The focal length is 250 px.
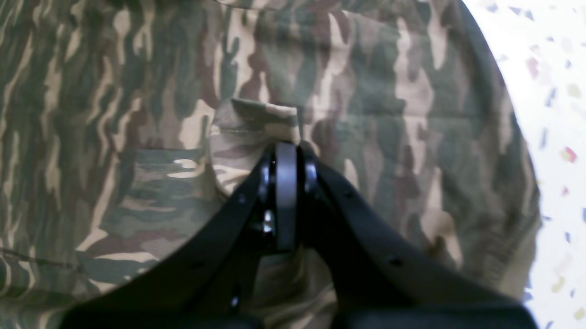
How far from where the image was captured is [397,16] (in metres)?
0.185

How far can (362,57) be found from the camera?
17.7 centimetres

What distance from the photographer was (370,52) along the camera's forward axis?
0.177 m

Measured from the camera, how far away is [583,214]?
0.159 m

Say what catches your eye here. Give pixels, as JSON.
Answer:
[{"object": "T-shirt", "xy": [256, 123]}]

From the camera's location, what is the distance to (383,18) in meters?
0.186

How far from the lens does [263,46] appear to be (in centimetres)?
18.9
